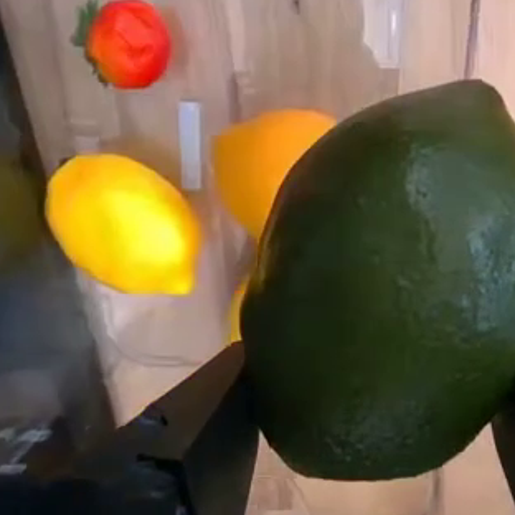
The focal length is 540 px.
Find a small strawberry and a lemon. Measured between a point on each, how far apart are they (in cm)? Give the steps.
Small strawberry: at (126, 38), depth ≈ 19.5 cm
Lemon: at (122, 225), depth ≈ 20.7 cm
Offset across the image ≈ 6.7 cm
Depth offset = 20.7 − 19.5 = 1.2 cm
Straight-line distance = √(offset across the image² + depth offset²) = √(6.7² + 1.2²) = 6.8 cm
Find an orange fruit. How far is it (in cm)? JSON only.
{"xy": [263, 155], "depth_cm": 20.5}
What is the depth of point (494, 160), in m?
0.077
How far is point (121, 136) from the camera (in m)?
0.243
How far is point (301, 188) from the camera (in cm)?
8.6
